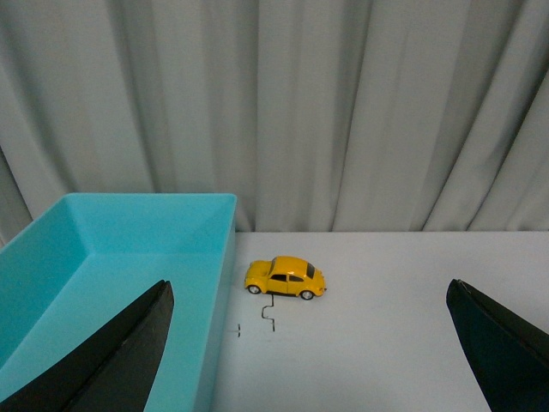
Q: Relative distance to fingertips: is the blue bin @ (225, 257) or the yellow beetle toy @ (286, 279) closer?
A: the blue bin
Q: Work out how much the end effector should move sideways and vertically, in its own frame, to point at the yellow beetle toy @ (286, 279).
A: right by 0.7 cm, down by 22.2 cm
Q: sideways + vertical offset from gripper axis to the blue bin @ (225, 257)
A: left by 6.0 cm, down by 15.5 cm
